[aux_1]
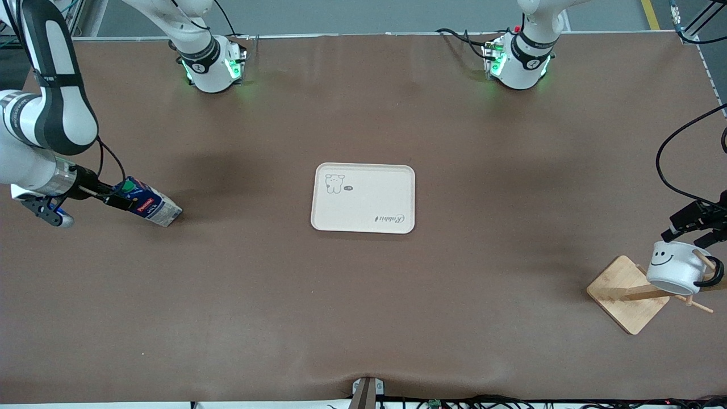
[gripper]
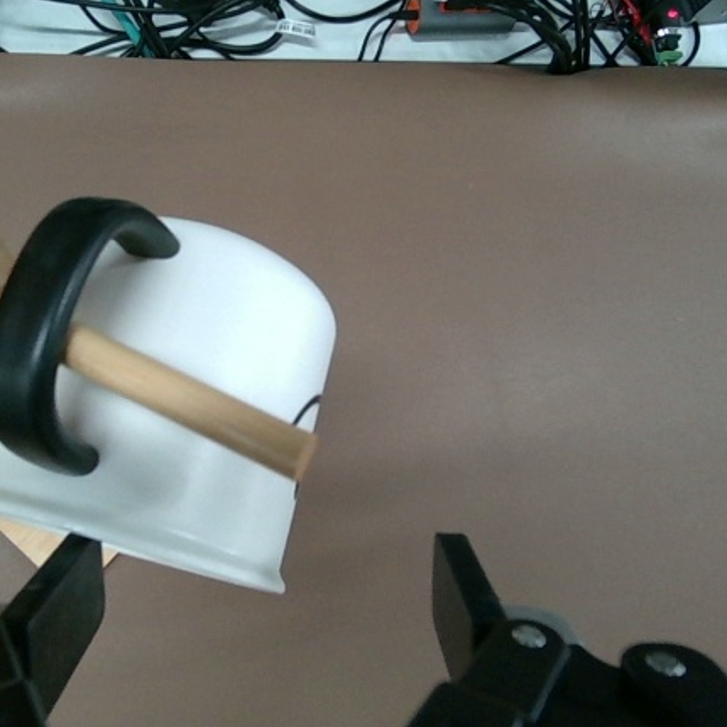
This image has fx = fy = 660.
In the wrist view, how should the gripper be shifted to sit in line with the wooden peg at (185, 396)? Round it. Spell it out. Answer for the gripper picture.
One inch left, two inches up.
